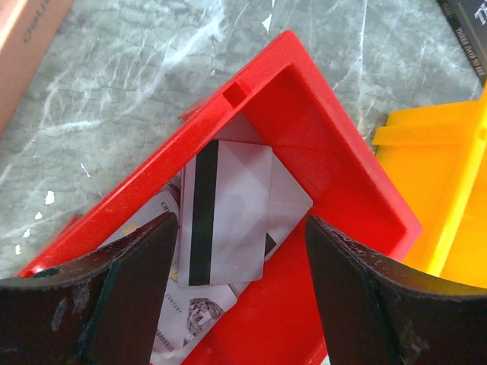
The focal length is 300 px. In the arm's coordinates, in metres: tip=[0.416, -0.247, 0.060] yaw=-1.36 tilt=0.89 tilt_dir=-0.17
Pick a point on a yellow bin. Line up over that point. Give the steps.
Yellow bin: at (431, 146)
Spot straight below the gripper: (225, 213)
Offset right in the picture ≈ 0.120 m
Offset up in the picture ≈ 0.040 m
Picture right, in the arm's axes = (cos(yaw), sin(yaw)) = (cos(-1.36), sin(-1.36)) = (0.209, -0.978)
Picture up, in the arm's axes = (-sin(yaw), cos(yaw)) = (0.978, 0.209)
Move = offset right · picture right + offset up · picture up = 0.120 · (0.209, -0.978) + 0.040 · (0.978, 0.209) = (0.064, -0.109) m
New position = tip + move = (0.416, -0.247) + (0.064, -0.109) = (0.480, -0.356) m
Length of the move = √(0.064² + (-0.109)²) = 0.126 m
Lined up before the move (within 0.02 m)? 0.126 ≥ 0.02, so no
